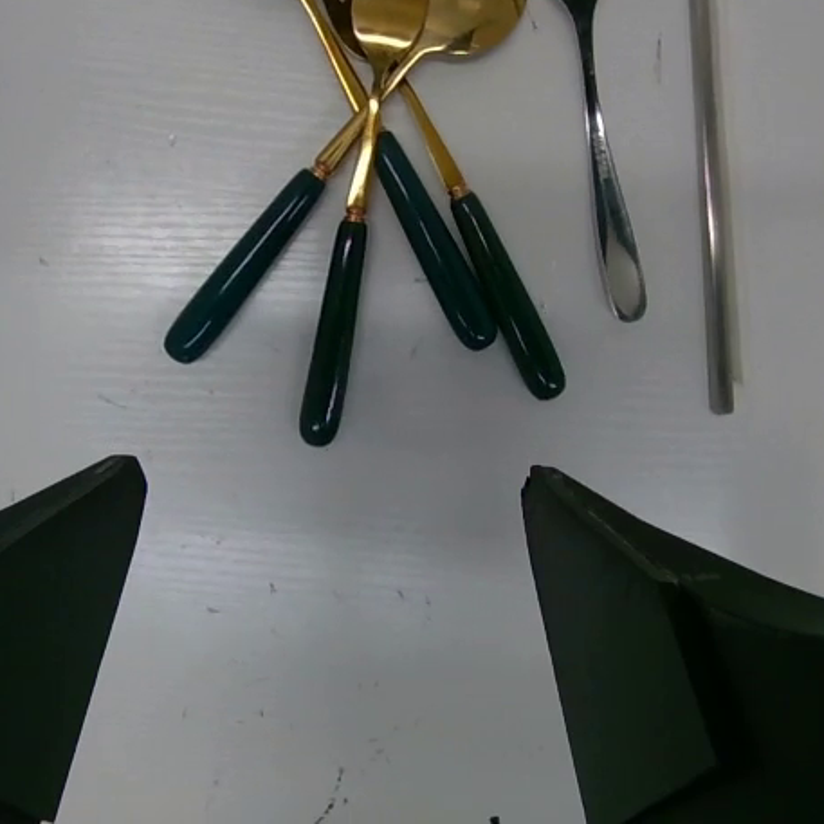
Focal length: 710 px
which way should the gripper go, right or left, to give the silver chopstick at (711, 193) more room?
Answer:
Left
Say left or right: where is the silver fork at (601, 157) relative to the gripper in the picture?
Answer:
Right
